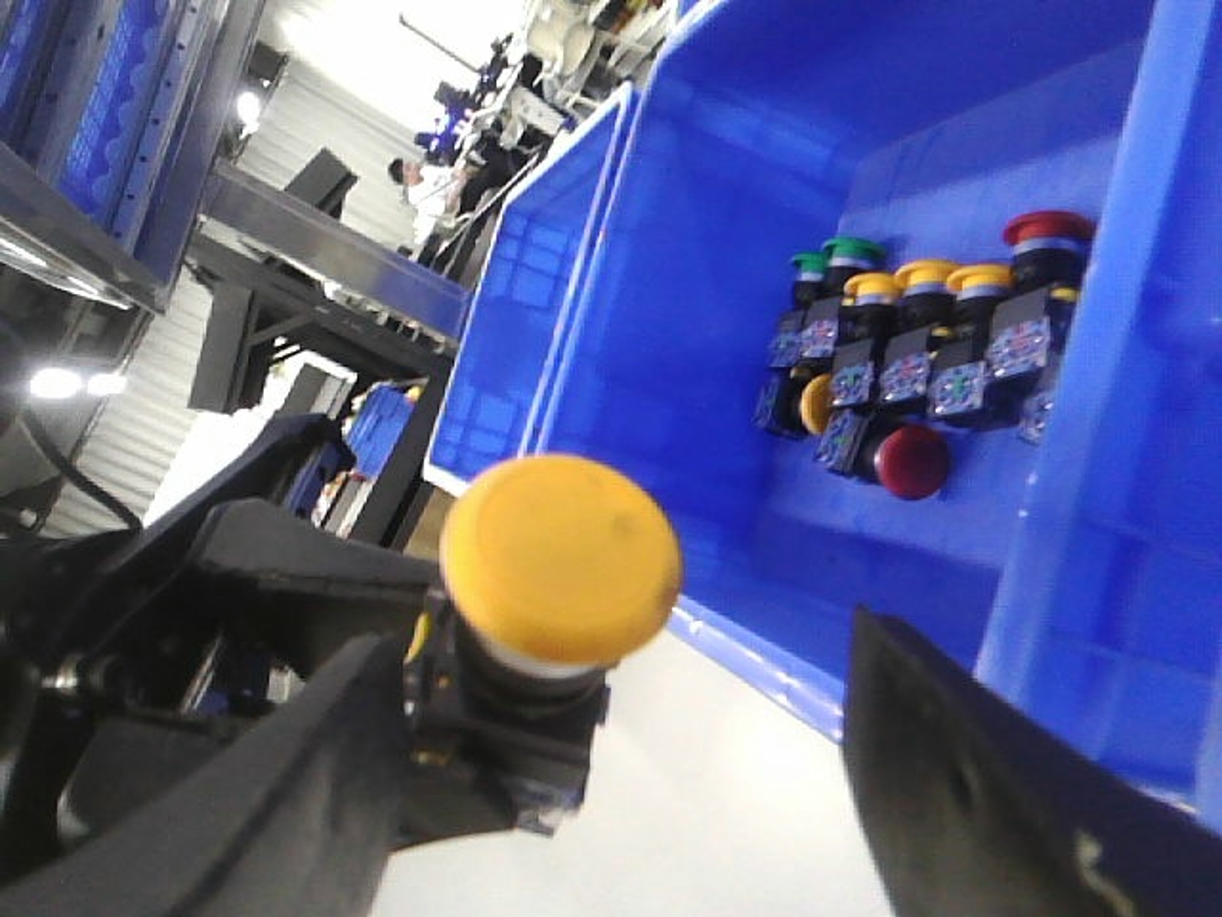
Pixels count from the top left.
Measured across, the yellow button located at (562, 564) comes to 39 mm.
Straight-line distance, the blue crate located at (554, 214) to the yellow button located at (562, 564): 927 mm.
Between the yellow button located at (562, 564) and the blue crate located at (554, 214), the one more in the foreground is the yellow button.
